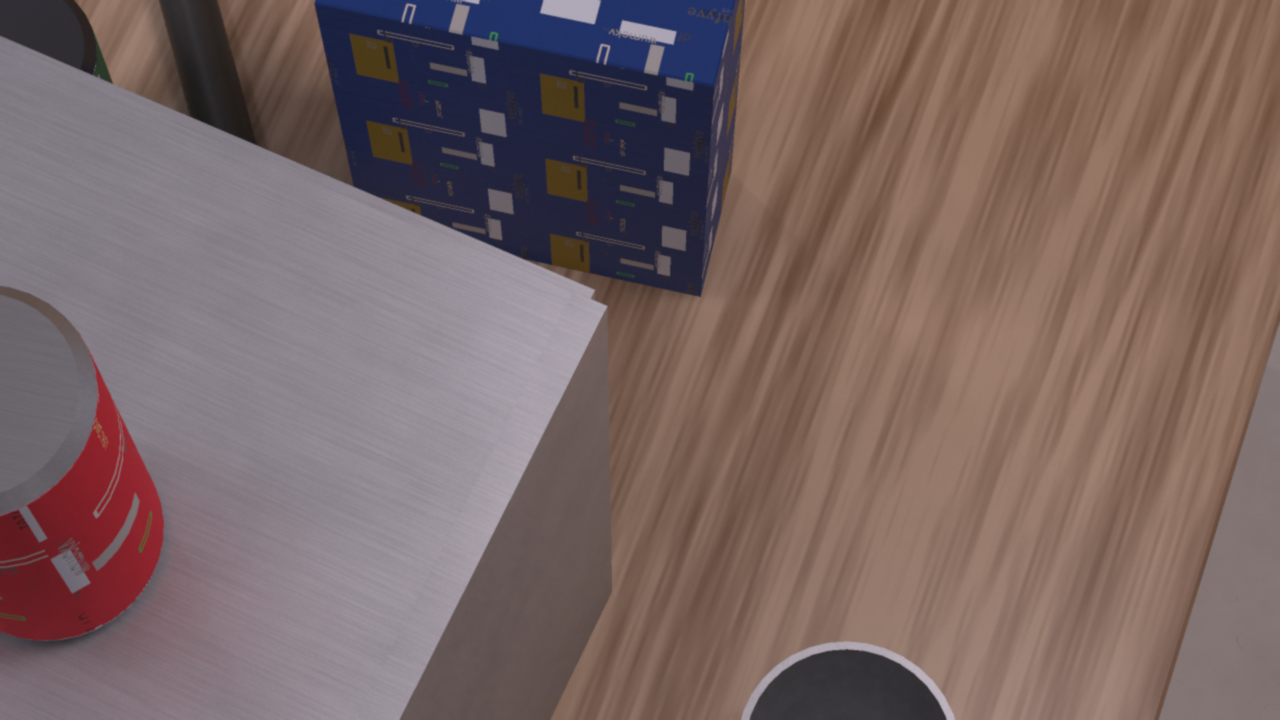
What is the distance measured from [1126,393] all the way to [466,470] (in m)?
0.427

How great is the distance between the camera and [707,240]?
3.829 feet

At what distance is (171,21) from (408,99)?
0.187 m

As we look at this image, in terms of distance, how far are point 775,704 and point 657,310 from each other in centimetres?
20.2

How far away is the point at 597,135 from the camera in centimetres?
108.0

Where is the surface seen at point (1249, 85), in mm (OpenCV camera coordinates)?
(270, -122, 1243)

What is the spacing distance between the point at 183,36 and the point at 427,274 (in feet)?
1.280

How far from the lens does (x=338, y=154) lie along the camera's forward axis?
1229 mm

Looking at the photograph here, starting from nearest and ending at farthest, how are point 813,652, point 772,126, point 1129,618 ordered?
point 813,652 < point 1129,618 < point 772,126

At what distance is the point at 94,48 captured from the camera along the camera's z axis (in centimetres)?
112.8

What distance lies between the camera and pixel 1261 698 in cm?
185.1

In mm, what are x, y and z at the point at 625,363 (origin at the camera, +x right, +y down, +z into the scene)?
(-6, 1, 1194)

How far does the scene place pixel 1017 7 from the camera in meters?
1.257

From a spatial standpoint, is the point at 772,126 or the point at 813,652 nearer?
the point at 813,652

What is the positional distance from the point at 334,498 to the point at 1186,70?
1.797 ft

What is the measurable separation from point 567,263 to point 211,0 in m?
0.198

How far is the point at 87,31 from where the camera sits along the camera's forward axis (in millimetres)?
1129

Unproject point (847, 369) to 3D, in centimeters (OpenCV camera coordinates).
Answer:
(8.8, 0.4, 119.3)

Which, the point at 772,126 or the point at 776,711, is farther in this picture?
the point at 772,126

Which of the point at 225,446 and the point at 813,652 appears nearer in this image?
the point at 225,446

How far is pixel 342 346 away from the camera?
86.5cm

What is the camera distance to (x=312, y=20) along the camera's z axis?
4.111ft

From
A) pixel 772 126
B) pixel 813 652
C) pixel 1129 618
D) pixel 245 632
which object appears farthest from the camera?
pixel 772 126
